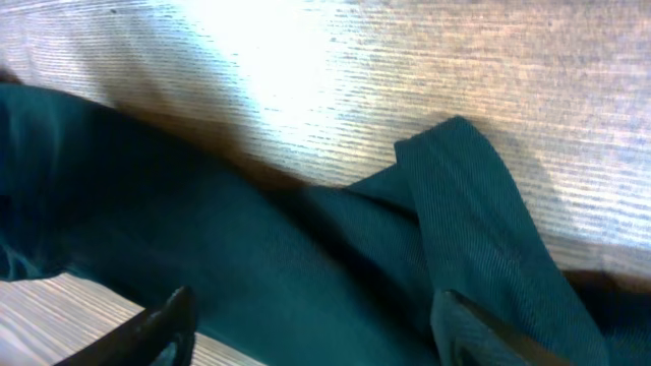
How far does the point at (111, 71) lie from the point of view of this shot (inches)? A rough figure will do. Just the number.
8
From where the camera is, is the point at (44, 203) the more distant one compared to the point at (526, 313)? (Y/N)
Y
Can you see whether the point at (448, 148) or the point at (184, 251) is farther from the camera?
point at (184, 251)
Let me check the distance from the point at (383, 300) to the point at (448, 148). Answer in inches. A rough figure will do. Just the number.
3
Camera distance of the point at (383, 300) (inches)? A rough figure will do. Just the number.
6
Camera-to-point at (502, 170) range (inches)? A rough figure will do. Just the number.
5
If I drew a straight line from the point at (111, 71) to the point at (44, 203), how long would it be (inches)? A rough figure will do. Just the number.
4
